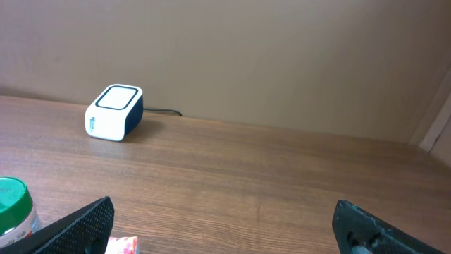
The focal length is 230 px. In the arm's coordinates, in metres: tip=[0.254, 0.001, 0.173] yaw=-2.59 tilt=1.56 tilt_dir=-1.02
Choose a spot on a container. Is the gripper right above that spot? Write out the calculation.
Container: at (19, 219)
Going straight down, the gripper lands: below the image
Error right in the image: about -0.182 m
Error up in the image: about 0.085 m
Image right, in the arm's axes = (cos(yaw), sin(yaw)) = (cos(-2.59), sin(-2.59)) = (-0.852, -0.524)
Image up, in the arm's axes = (-sin(yaw), cos(yaw)) = (0.524, -0.852)
Move = error right * image right + error up * image up = -0.182 * (-0.852, -0.524) + 0.085 * (0.524, -0.852) = (0.200, 0.023) m
Target = tip + move = (0.254, 0.001) + (0.200, 0.023) = (0.454, 0.024) m
Length of the move = sqrt(0.200^2 + 0.023^2) = 0.201 m
Lined up (within 0.02 m)? 0.201 >= 0.02, so no
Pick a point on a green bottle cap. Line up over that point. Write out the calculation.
Green bottle cap: at (16, 201)
Going straight down, the gripper lands: below the image
Error right in the image: about -0.184 m
Error up in the image: about 0.090 m
Image right, in the arm's axes = (cos(yaw), sin(yaw)) = (cos(-2.59), sin(-2.59)) = (-0.852, -0.524)
Image up, in the arm's axes = (-sin(yaw), cos(yaw)) = (0.524, -0.852)
Move = error right * image right + error up * image up = -0.184 * (-0.852, -0.524) + 0.090 * (0.524, -0.852) = (0.204, 0.020) m
Target = tip + move = (0.254, 0.001) + (0.204, 0.020) = (0.458, 0.021) m
Length of the move = sqrt(0.204^2 + 0.020^2) = 0.205 m
Lined up before moving (within 0.02 m)? 0.205 >= 0.02, so no
